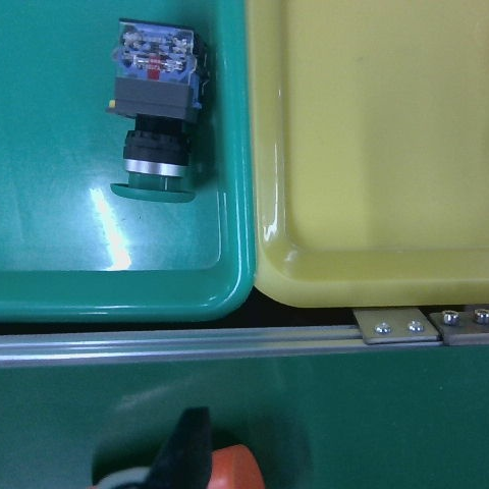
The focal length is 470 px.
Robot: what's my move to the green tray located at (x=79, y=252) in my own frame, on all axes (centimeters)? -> left 13.8 / up 4.3 / forward 9.8
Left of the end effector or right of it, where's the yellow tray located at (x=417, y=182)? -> right
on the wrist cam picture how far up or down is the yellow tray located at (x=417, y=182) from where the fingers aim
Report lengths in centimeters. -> up 8.0
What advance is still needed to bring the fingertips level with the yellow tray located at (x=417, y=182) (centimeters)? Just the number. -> 10.5
